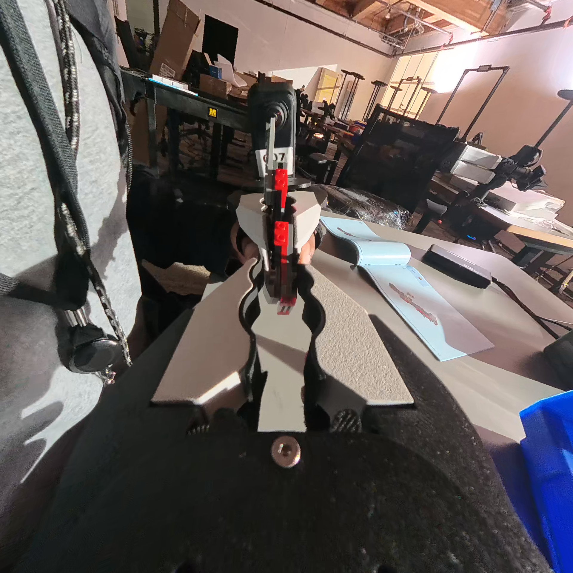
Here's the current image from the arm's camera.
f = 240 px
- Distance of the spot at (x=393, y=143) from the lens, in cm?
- about 131 centimetres
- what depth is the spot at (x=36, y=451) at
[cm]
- about 15 centimetres
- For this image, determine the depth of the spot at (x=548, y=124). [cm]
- about 339 centimetres
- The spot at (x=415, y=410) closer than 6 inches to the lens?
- yes
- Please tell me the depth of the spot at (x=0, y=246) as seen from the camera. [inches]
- about 5 inches
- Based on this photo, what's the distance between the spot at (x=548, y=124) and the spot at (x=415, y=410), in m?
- about 5.46 metres
